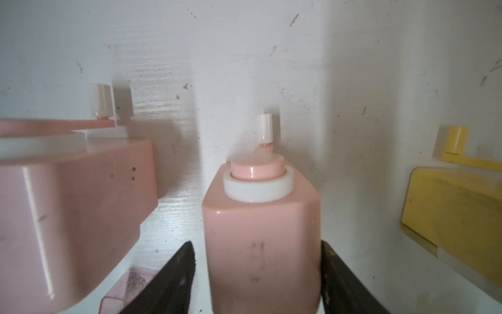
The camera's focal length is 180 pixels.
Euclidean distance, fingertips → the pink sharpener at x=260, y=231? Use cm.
Close to 3.2 cm.
